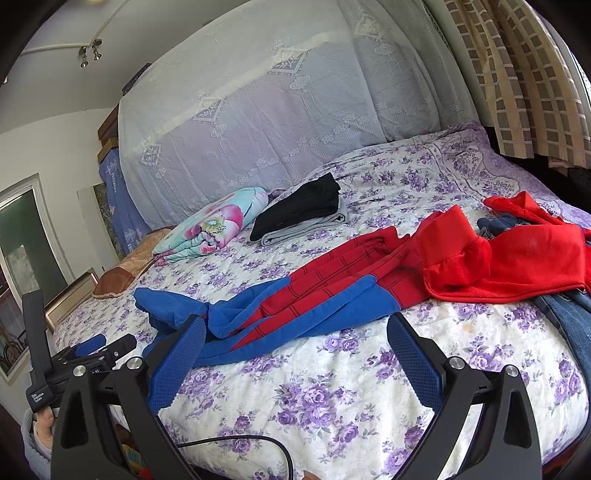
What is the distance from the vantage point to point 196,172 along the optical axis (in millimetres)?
1046

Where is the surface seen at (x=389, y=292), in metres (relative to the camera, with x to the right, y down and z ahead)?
(0.110, 0.048, 0.253)

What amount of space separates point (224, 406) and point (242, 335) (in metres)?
0.089

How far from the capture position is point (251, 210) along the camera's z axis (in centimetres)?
90.0

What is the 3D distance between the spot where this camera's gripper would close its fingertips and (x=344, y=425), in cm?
12.0

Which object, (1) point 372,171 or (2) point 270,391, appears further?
(1) point 372,171

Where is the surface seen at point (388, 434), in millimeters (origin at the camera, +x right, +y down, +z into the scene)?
(72, 145, 126)

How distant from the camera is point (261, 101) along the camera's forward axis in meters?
0.833

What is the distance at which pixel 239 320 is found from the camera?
0.257 m

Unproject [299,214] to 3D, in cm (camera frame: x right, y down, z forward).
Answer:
(0.4, -10.0, 60.6)

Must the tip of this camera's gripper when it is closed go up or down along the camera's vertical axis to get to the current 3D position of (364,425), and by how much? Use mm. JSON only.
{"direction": "down", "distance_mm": 108}

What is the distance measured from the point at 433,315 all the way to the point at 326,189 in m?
0.459

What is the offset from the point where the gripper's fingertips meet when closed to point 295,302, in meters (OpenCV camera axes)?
(-0.003, 0.024, 0.133)

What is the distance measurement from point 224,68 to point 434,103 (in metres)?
0.951

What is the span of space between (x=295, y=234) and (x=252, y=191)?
465mm

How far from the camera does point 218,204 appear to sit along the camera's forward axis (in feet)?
3.065

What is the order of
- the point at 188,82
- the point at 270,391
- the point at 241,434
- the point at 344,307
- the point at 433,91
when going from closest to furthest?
the point at 241,434 < the point at 270,391 < the point at 344,307 < the point at 433,91 < the point at 188,82

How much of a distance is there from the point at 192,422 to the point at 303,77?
1.070 m

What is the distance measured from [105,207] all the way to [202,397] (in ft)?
6.656

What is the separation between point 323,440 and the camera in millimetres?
140

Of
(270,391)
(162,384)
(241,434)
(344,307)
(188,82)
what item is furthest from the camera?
(188,82)

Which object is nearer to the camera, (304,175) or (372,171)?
(372,171)

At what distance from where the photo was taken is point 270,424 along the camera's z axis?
0.166 meters

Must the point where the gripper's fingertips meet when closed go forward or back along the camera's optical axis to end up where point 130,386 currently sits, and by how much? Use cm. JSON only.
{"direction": "back", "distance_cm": 8.1}

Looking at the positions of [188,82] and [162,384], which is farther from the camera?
[188,82]

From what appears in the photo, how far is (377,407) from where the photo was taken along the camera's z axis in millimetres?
154

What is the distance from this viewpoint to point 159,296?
0.334m
